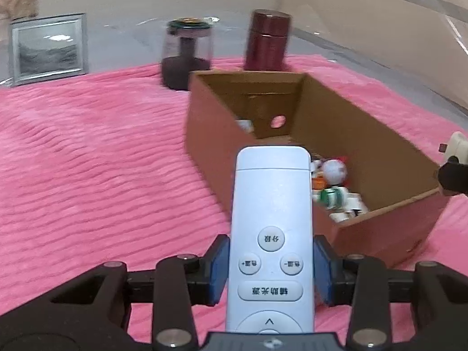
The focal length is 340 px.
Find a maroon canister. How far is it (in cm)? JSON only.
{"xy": [269, 29], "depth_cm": 84.3}
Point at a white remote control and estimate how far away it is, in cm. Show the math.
Position in the image: (272, 221)
Opposite edges: (231, 238), (312, 241)
Size in the image = √((312 - 231)² + (241 - 238)²) = 81 px
Actual size ≈ 3.7 cm
Distance = focal length × actual size / size in the image = 340 × 3.7 / 81 = 15.5 cm
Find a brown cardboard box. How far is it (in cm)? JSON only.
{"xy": [393, 177], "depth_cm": 45.4}
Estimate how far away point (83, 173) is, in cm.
44.3
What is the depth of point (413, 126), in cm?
79.8
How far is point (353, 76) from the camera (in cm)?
106.1
